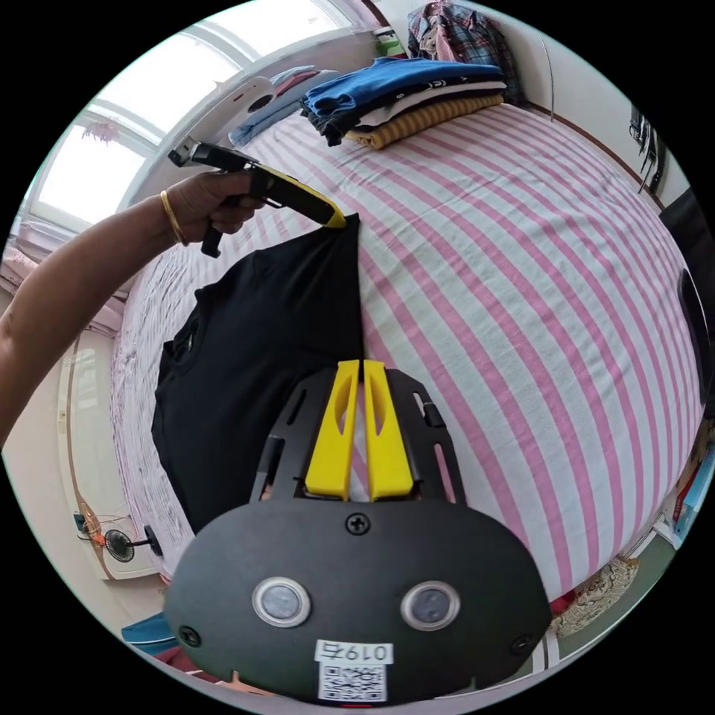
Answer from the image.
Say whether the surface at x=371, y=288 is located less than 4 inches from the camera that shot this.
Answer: No
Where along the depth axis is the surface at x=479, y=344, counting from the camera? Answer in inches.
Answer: 7.7
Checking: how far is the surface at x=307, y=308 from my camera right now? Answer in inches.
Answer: 11.1
